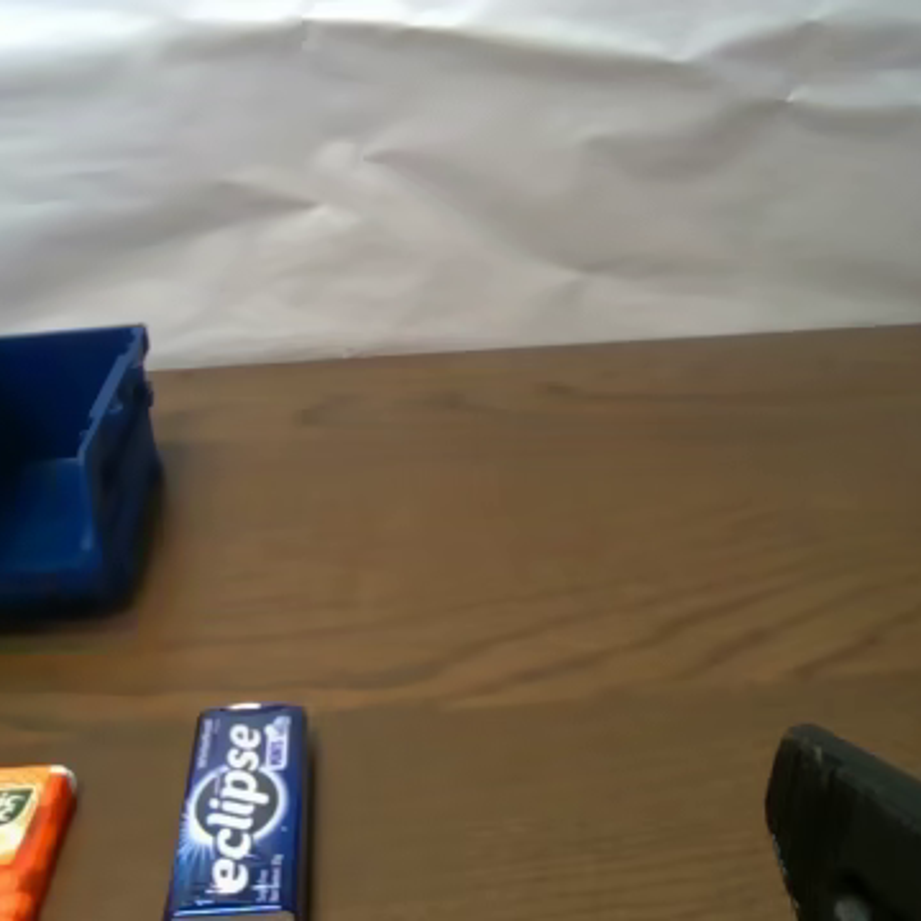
(1) Rotate the picture 90 degrees anticlockwise: which edge, top or bottom, is the orange box at (29, 804) now closer to?
A) bottom
B) top
Solution: A
(2) Sweeping your eyes across from the left edge, would the blue pack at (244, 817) be seen before or after the midpoint?
A) after
B) before
Solution: B
